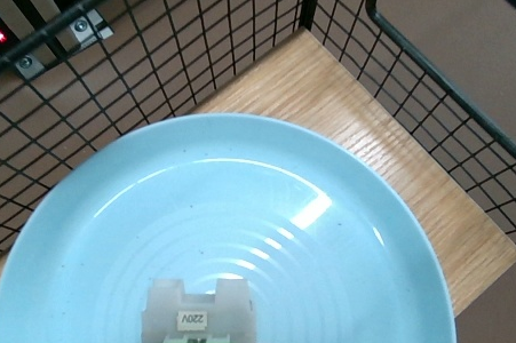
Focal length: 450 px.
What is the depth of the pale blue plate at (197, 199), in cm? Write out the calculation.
Real size ≈ 17.9 cm
Edge pixels: (7, 263), (443, 284)
Size in the image = √((443 - 7)² + (284 - 263)²) = 437 px
Distance from the camera = focal length · real size / size in the image = 450 · 17.9 / 437 = 18.4 cm
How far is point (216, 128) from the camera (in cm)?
20.0
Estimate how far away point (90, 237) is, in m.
0.199
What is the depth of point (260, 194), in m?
0.205
